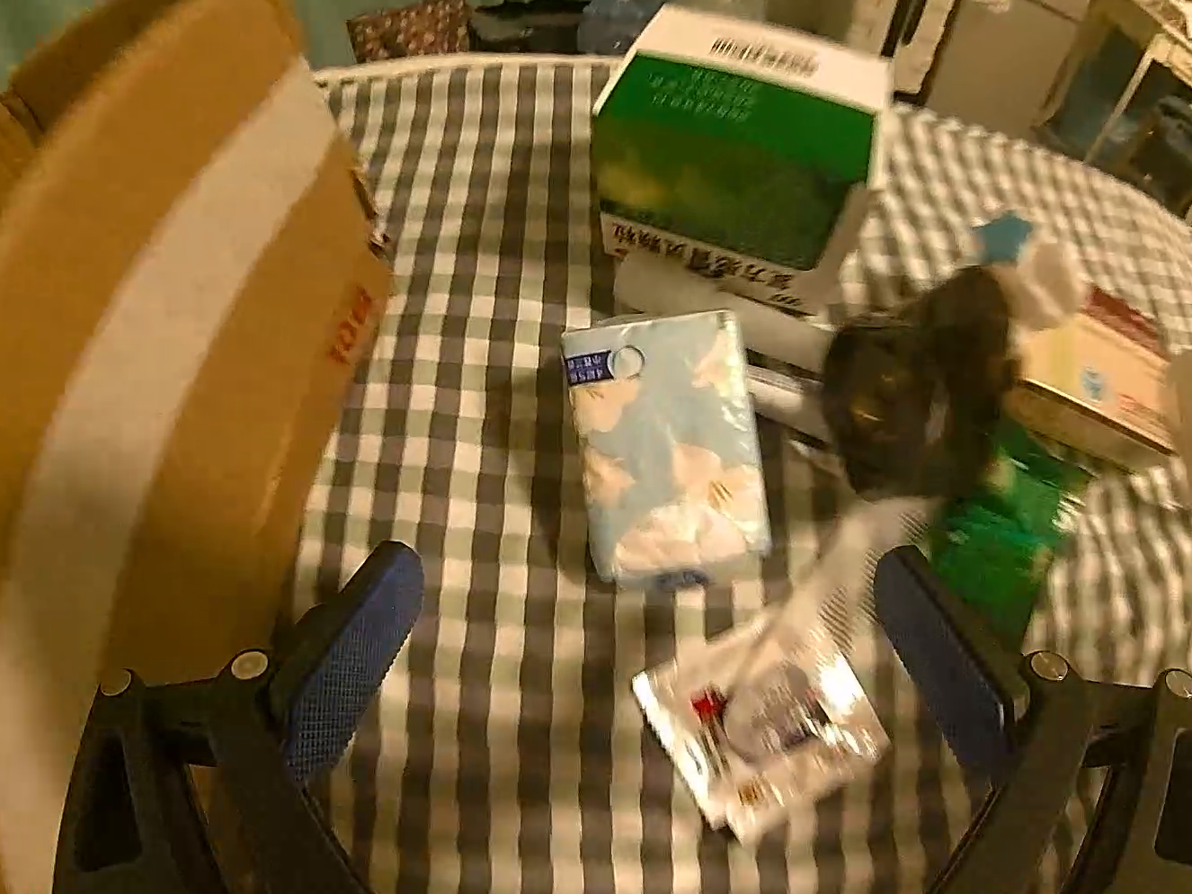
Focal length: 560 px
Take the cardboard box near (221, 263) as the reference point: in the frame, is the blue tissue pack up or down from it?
Down

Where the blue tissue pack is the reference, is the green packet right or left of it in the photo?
Right

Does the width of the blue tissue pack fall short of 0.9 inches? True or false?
False

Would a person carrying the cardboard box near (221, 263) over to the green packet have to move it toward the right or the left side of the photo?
Right

